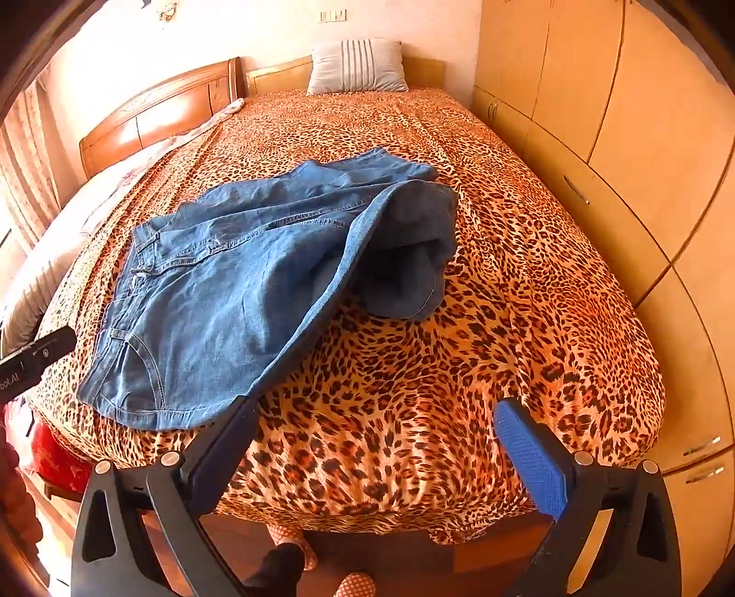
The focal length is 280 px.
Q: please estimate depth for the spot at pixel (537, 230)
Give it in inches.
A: 15.3 inches
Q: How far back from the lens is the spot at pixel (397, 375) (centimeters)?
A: 24.4 centimeters
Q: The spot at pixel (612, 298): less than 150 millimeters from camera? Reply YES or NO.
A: NO
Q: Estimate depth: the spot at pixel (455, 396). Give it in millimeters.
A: 235 millimeters
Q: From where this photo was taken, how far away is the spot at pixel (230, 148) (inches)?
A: 23.2 inches
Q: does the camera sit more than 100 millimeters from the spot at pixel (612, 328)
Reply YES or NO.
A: YES
